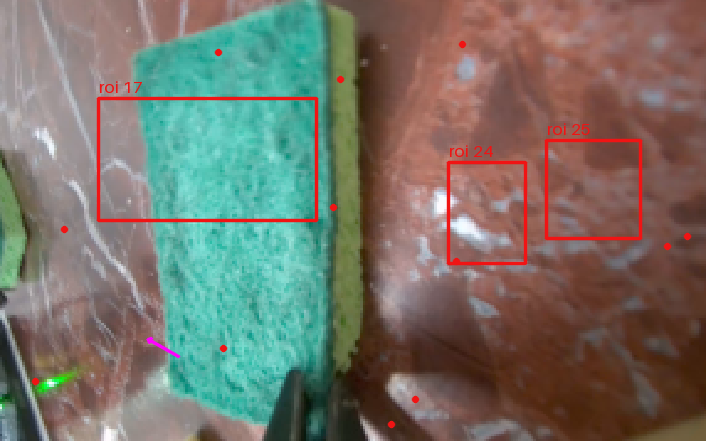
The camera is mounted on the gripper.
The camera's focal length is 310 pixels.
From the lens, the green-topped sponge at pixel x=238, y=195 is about 9 centimetres away.
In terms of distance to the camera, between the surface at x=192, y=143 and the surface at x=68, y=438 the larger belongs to the surface at x=68, y=438.
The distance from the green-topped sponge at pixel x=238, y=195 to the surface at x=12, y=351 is 41 centimetres.
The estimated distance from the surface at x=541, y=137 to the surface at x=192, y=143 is 9 centimetres.
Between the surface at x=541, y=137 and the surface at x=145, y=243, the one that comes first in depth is the surface at x=541, y=137.
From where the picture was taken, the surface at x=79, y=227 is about 19 centimetres away.
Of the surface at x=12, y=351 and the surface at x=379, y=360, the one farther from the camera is the surface at x=12, y=351.
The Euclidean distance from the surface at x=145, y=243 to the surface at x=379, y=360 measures 13 centimetres.
